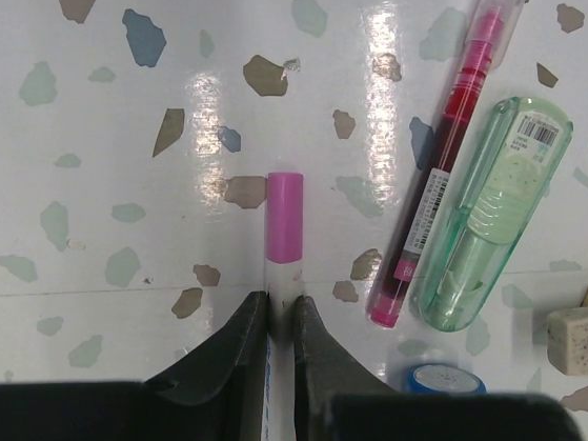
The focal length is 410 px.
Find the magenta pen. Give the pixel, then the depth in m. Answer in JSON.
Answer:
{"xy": [441, 168], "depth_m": 0.139}

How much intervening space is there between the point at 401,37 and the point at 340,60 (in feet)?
0.074

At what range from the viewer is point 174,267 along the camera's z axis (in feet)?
0.489

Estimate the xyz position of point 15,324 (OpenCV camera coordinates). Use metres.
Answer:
(-0.102, 0.038, 0.150)

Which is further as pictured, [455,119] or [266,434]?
[266,434]

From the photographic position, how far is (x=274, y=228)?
140 millimetres

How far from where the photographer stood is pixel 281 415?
0.513 feet

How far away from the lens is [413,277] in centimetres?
15.3

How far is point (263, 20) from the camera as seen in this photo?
0.457ft

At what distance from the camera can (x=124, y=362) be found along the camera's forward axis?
15.3 centimetres

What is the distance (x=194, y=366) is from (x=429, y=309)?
0.094m

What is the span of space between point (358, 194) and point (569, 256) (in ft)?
0.283

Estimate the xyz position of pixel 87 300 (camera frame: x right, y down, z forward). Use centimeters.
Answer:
(-7.5, 2.9, 15.0)

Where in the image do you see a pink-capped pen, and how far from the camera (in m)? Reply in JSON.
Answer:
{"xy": [283, 206], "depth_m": 0.139}

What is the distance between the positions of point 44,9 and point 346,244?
0.418ft

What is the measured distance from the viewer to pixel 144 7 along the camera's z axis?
13.8 centimetres

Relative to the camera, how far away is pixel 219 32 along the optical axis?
5.48 inches
